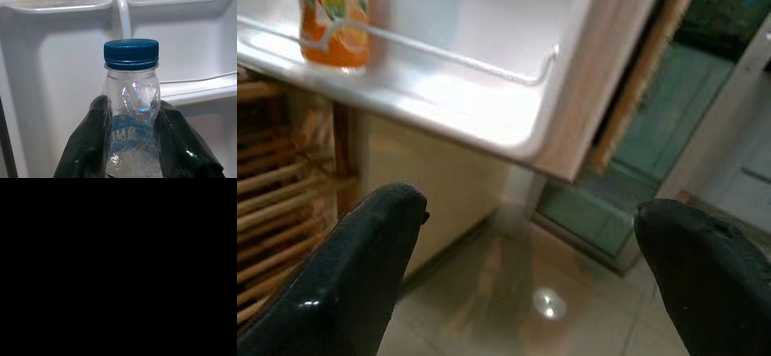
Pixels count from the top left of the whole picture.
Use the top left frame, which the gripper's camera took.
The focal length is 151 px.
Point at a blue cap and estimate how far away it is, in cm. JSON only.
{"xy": [130, 54], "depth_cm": 7.0}
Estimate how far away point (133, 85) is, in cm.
7.9
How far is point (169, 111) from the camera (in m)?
0.077
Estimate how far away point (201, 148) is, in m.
0.058
